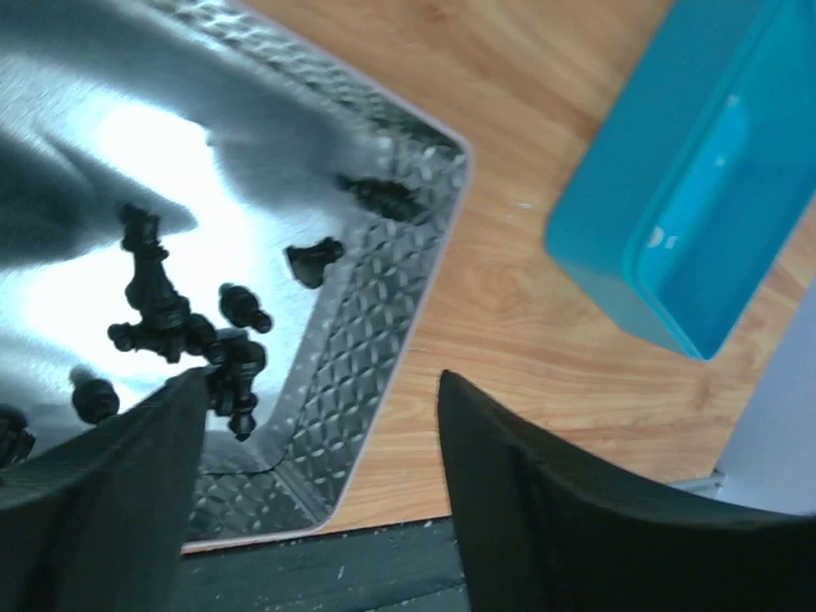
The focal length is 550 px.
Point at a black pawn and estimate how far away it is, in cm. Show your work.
Pixel: (239, 305)
Opposite edges: (221, 288), (266, 332)
Size in the image = sqrt((266 - 221)**2 + (332 - 288)**2) = 63 px
Physical size ~ 2.5 cm
Depth = focal length * physical size / size in the image = 550 * 2.5 / 63 = 21.8 cm
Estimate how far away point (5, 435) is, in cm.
18.6
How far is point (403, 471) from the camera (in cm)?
33.8
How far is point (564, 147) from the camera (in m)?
0.313
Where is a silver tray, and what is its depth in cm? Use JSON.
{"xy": [84, 105], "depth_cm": 17.2}
